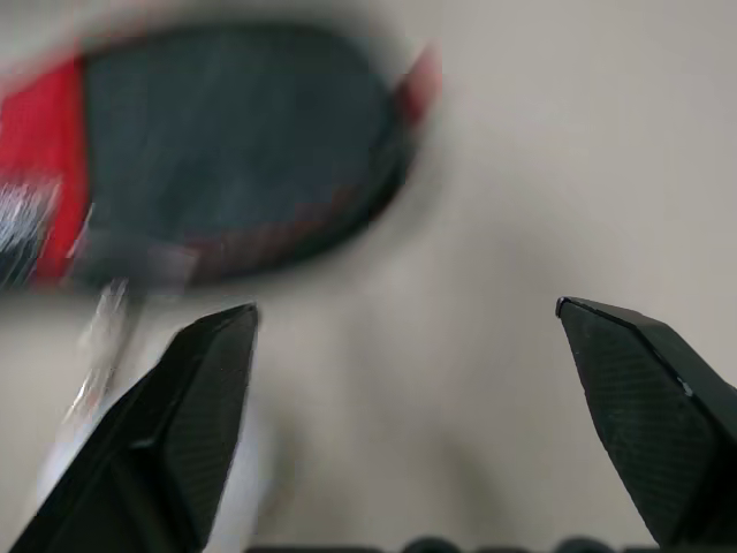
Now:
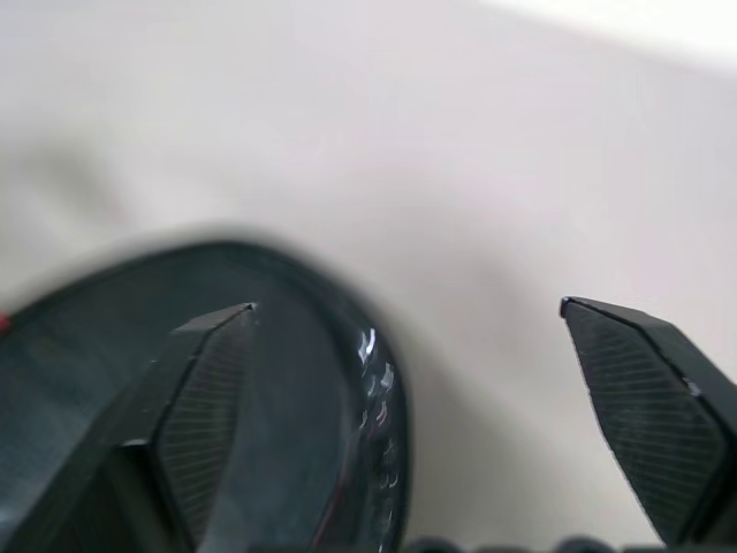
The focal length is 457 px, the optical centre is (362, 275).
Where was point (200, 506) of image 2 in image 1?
on the gripper
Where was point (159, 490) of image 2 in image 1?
on the gripper
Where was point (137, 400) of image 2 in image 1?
on the gripper
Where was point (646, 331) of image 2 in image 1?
on the gripper
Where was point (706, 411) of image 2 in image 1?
on the gripper
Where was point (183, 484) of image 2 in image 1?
on the gripper
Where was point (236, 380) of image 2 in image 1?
on the gripper
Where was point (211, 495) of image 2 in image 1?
on the gripper
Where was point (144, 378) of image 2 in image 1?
on the gripper
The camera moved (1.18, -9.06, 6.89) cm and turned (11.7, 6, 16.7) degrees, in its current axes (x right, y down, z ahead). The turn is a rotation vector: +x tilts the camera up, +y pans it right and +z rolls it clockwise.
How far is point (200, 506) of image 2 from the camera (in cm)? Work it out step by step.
Same point in image 1: it moves with the camera, so can't triangulate
Depth by eye ≈ 7.0 cm
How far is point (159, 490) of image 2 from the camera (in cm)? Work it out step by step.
Same point in image 1: it moves with the camera, so can't triangulate
Depth by eye ≈ 6.2 cm
